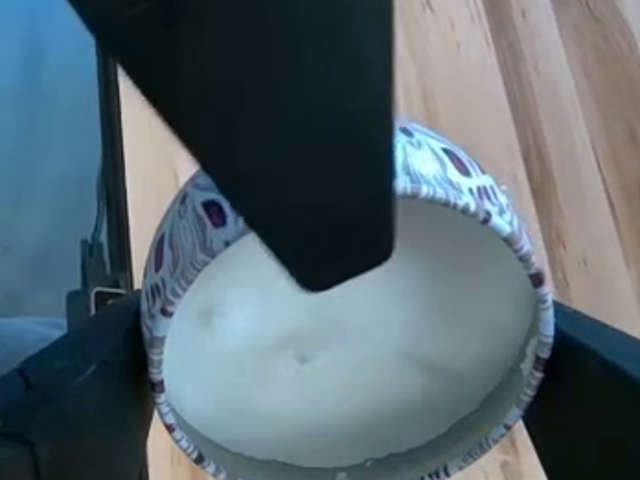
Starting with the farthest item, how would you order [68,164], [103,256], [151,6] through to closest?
[68,164]
[103,256]
[151,6]

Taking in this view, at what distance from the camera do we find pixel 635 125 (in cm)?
40.4

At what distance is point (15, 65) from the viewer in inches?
67.82

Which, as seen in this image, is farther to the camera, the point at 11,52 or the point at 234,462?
the point at 11,52

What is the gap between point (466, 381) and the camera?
0.103 meters

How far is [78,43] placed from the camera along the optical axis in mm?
1659

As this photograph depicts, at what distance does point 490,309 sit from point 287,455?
0.044 meters

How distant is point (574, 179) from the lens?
0.410 m

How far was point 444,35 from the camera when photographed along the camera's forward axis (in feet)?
1.482

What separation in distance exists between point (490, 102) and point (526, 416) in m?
0.371

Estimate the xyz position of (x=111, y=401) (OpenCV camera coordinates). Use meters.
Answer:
(-0.027, 0.021, 0.078)

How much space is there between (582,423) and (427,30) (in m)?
0.419

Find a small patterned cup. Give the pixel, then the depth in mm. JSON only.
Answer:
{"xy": [350, 359], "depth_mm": 100}

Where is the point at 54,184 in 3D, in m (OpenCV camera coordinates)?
(-0.736, -0.153, 1.606)

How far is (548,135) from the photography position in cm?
41.9

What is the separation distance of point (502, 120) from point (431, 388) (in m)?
0.362

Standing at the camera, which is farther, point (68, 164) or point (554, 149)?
point (68, 164)

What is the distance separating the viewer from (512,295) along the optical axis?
9.2 cm
